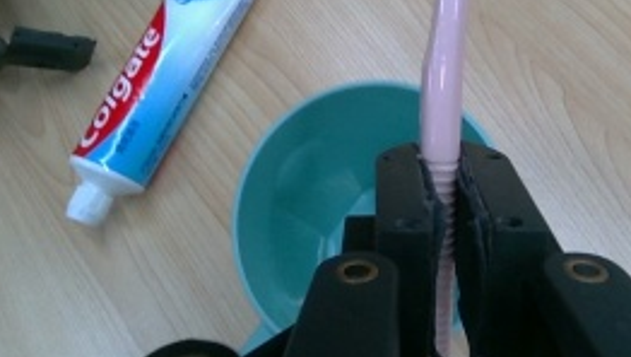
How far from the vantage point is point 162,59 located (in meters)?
0.283

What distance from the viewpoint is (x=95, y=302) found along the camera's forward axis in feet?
0.942

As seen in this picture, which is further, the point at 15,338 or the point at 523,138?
the point at 15,338

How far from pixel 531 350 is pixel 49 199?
0.968 ft

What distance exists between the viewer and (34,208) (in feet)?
1.024

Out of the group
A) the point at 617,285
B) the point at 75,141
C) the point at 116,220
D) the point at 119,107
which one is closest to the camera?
the point at 617,285

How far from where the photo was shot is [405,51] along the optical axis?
0.923ft

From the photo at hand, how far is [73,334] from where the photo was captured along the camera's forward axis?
286 mm

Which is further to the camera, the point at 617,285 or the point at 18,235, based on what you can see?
the point at 18,235

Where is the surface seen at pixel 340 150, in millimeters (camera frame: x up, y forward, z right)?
(11, 206, 11)

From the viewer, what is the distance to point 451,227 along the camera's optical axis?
92 mm

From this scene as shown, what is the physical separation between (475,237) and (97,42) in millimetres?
313

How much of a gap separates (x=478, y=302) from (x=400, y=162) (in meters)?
0.029

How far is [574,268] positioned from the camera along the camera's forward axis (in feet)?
0.222

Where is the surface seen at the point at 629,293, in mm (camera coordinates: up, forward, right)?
(-15, 61, 39)

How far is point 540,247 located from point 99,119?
24.9 centimetres

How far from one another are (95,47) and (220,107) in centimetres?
9.5

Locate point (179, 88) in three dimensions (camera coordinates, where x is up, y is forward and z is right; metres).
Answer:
(0.047, 0.284, -0.069)

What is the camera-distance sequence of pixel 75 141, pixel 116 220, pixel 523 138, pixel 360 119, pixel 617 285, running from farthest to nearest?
pixel 75 141 → pixel 116 220 → pixel 523 138 → pixel 360 119 → pixel 617 285

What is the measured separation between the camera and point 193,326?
270mm

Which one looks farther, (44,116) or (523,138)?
(44,116)

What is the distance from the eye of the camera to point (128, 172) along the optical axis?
27.3cm

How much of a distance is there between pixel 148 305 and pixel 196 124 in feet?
0.320
